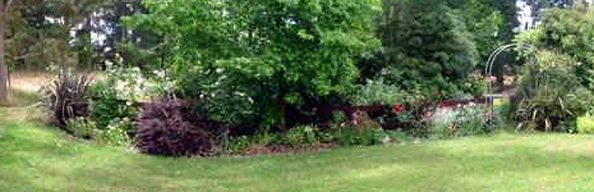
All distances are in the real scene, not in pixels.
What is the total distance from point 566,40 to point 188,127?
30.3ft

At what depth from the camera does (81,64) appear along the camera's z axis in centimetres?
2777

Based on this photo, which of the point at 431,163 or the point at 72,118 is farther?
the point at 72,118

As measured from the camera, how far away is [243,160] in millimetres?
9675

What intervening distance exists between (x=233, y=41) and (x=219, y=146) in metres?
2.03

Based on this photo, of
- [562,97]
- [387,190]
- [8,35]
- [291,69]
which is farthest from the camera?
[8,35]

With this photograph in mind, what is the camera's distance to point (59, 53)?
63.1ft

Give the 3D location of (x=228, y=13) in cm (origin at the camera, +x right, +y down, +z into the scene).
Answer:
(-128, -152, 1108)

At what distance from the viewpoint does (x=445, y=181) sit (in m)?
7.23

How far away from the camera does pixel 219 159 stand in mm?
9793

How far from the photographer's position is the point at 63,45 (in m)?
19.6

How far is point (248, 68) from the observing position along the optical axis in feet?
33.4

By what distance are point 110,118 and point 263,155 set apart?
378cm

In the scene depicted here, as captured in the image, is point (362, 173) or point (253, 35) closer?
point (362, 173)

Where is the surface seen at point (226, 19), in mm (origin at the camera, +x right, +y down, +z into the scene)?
(-1289, -1394, 10994)

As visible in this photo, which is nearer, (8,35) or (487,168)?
(487,168)

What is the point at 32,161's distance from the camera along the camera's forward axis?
337 inches

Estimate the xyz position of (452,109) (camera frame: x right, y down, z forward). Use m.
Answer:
(3.15, 0.27, 12.30)

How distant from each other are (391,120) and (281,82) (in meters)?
2.40

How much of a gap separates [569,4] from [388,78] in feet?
83.3

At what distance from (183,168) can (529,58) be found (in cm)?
921

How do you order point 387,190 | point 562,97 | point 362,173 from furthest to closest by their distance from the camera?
point 562,97 → point 362,173 → point 387,190

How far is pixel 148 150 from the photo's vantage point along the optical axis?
33.3 feet
